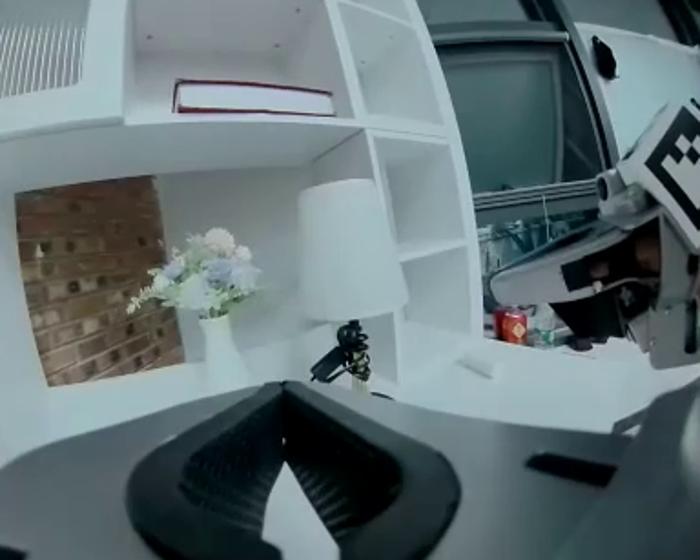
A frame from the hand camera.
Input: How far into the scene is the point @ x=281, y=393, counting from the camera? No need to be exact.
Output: Around 10 cm.
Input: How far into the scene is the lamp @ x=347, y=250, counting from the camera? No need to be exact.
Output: Around 34 cm.
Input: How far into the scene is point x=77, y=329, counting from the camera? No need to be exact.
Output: Around 50 cm.
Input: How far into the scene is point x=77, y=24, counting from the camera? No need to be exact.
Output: Around 15 cm.
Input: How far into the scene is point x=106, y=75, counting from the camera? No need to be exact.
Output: Around 20 cm.
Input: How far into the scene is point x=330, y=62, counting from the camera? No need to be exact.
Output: Around 45 cm.
